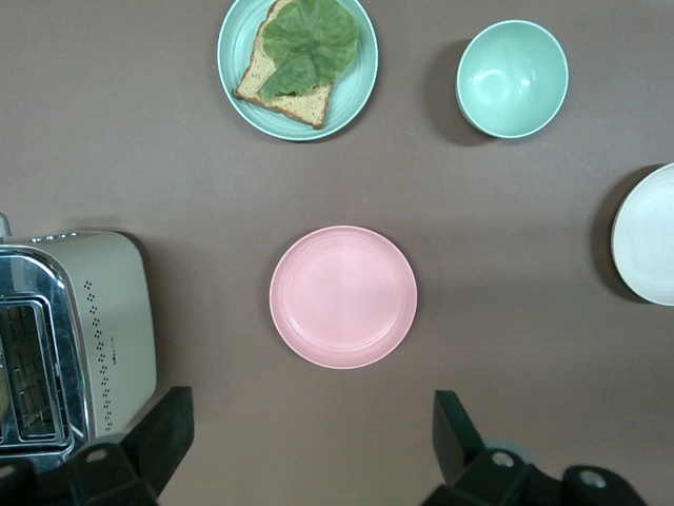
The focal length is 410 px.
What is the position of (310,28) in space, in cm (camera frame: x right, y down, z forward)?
(-3.7, -28.0, 49.7)

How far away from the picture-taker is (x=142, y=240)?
553 millimetres

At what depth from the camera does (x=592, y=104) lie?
1.775 feet

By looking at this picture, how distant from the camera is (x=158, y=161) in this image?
0.54 metres

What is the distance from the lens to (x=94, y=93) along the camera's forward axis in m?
0.52

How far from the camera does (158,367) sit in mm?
580

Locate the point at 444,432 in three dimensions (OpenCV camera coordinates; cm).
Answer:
(3.5, 5.8, 13.4)

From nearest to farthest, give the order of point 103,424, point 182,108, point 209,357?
point 103,424 → point 182,108 → point 209,357

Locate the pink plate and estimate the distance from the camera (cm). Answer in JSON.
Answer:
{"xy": [343, 296], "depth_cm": 56.9}

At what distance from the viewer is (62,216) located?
54.6cm

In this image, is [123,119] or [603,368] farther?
[603,368]

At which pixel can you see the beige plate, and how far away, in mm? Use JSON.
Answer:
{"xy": [647, 234], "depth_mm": 553}

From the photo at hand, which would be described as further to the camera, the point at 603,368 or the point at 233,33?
the point at 603,368

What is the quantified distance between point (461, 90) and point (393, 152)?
112 millimetres

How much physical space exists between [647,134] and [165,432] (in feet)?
2.19

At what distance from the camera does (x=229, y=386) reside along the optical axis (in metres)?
0.59

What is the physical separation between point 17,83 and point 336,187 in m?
0.43

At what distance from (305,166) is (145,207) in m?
0.22

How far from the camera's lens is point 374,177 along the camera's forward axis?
549 millimetres
